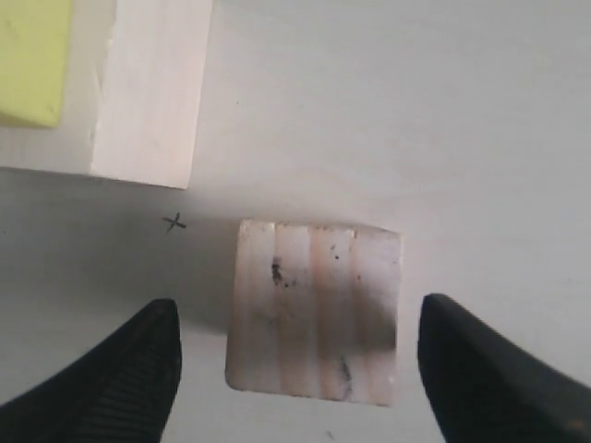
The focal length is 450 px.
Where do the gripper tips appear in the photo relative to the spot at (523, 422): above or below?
In the photo, the gripper tips are above the spot at (523, 422).

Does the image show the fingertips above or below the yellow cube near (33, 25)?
The fingertips appear below the yellow cube near (33, 25) in the image.

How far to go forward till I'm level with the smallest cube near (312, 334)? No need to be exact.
Estimated 1 centimeter.

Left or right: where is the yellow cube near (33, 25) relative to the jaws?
The yellow cube near (33, 25)? left.

